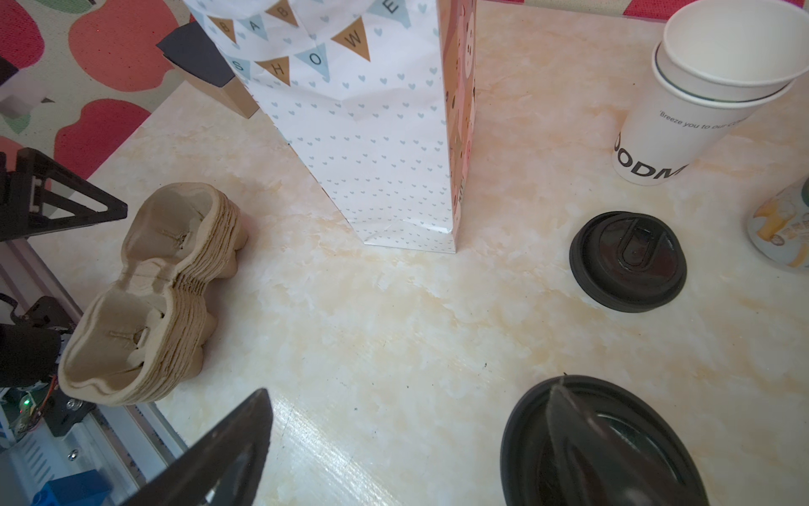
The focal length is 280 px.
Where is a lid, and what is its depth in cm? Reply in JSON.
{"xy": [628, 259], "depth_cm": 25.1}
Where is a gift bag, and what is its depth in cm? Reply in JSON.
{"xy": [358, 72], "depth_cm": 13.5}
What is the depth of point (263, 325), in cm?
32.7
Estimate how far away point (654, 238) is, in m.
0.253
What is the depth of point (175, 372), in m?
0.269
